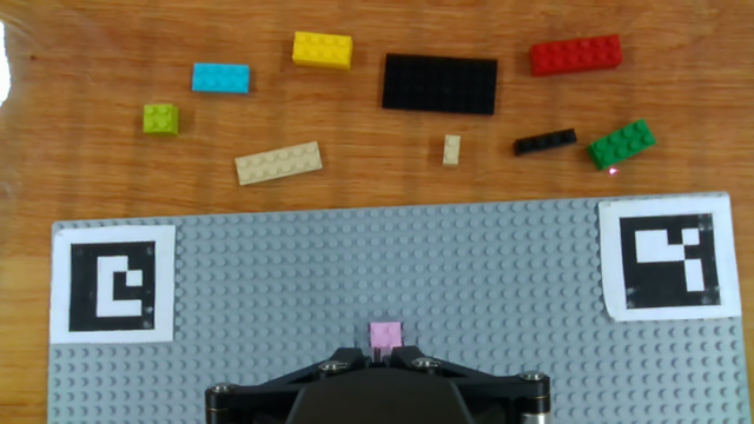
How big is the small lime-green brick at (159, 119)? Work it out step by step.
Actual size ≈ 1.9 cm
Edges: (144, 119), (178, 119)
Size in pixels = 178 − 144 = 34 px
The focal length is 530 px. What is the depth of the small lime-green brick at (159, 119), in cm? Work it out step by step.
Distance = focal length × actual size ÷ size in pixels = 530 × 1.9 ÷ 34 = 29.6 cm
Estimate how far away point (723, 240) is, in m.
0.292
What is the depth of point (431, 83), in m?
0.306
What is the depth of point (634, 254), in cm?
29.3
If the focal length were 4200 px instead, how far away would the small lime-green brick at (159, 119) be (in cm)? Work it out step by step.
Distance = focal length × actual size ÷ size in pixels = 4200 × 1.9 ÷ 34 = 234.7 cm
